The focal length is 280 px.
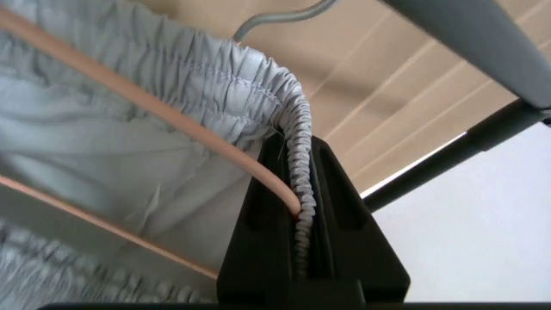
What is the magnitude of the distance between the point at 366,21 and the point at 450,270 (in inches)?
35.40

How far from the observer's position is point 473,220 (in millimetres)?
860

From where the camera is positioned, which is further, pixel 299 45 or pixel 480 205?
pixel 480 205

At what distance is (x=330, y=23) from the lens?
353mm

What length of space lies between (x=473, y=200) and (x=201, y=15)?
93.7 centimetres

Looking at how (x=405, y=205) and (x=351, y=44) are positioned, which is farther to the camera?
(x=405, y=205)

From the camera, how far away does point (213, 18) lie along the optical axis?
29.9 cm

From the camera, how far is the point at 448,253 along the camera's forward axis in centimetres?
91.4

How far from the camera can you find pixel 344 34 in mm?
376

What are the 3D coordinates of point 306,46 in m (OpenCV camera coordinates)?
(0.042, -0.148, 0.376)

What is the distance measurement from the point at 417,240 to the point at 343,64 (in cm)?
81.5

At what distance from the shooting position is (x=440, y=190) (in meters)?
0.935

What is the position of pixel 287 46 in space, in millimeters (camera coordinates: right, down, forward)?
(18, -145, 370)

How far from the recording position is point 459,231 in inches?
35.07

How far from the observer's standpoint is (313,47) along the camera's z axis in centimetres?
38.2

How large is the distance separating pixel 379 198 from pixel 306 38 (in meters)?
0.222

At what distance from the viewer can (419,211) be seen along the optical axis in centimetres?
98.7

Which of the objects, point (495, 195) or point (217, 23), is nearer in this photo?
point (217, 23)

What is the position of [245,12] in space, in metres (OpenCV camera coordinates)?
(-0.031, -0.156, 0.303)

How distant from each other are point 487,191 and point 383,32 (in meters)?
0.698

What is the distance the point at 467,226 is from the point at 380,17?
31.29 inches
